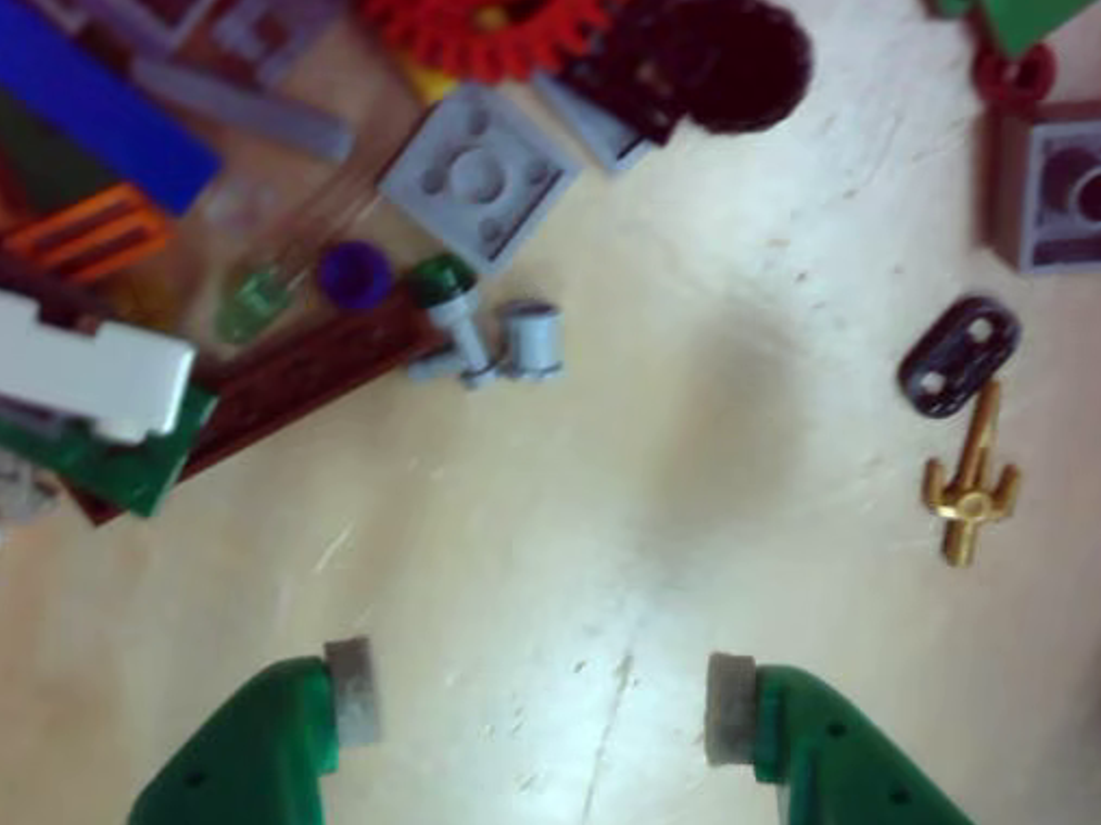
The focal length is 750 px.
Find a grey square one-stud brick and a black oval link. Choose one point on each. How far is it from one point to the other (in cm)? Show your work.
Grey square one-stud brick: pixel (1086, 181), depth: about 13.7 cm
Black oval link: pixel (958, 357), depth: about 15.5 cm
Offset across the image: about 3.2 cm
Depth offset = 15.5 - 13.7 = 1.8 cm
Distance = sqrt(offset across the image^2 + depth offset^2) = sqrt(3.2^2 + 1.8^2) = 3.7 cm
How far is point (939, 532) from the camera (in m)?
0.17
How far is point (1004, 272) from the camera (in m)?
0.15
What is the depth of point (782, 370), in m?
0.15
